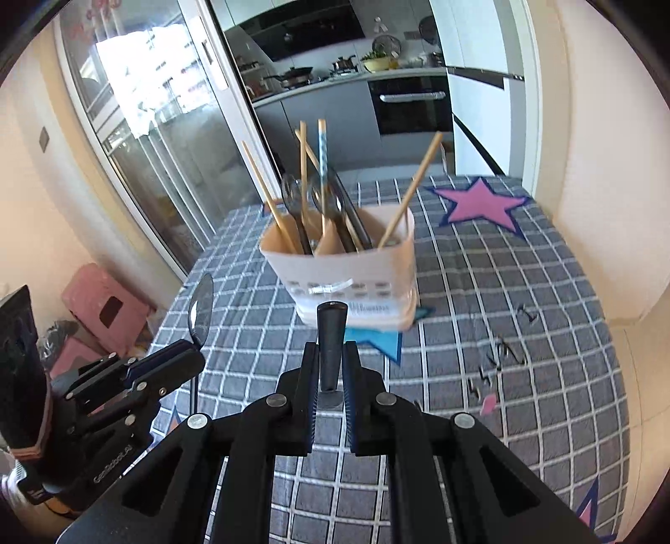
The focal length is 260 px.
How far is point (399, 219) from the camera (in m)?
0.250
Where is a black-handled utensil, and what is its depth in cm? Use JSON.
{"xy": [292, 195], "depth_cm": 28.2}
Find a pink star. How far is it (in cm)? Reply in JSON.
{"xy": [475, 203], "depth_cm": 42.9}
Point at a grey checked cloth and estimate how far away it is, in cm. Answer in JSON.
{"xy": [478, 291], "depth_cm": 30.2}
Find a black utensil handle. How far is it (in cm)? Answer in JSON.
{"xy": [331, 314], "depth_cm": 12.6}
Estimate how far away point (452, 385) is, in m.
0.237
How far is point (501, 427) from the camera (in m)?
0.187
